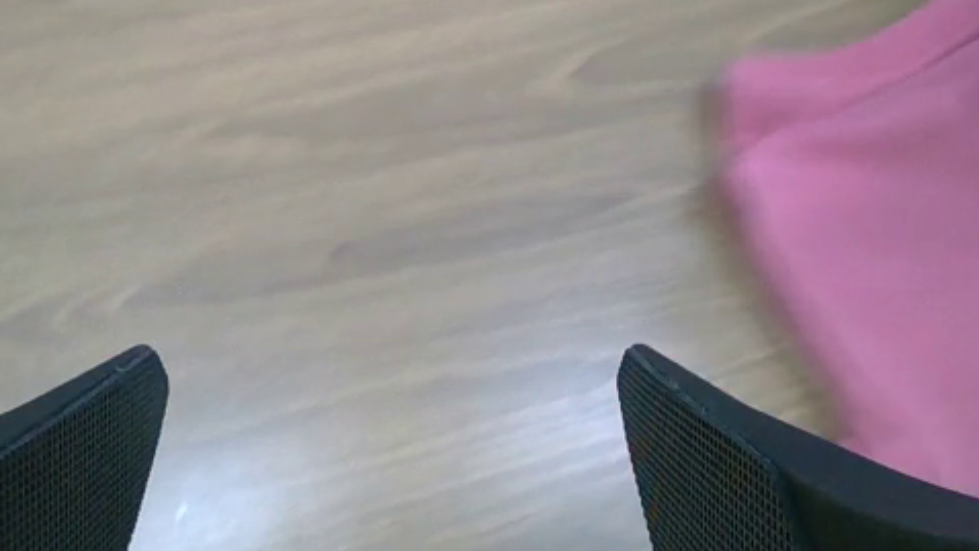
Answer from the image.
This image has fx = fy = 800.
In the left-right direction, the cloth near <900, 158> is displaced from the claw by 25.8 centimeters to the right.
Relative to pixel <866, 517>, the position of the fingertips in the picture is higher.
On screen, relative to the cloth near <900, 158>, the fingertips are lower.
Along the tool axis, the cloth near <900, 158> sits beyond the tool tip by 23.0 centimeters.
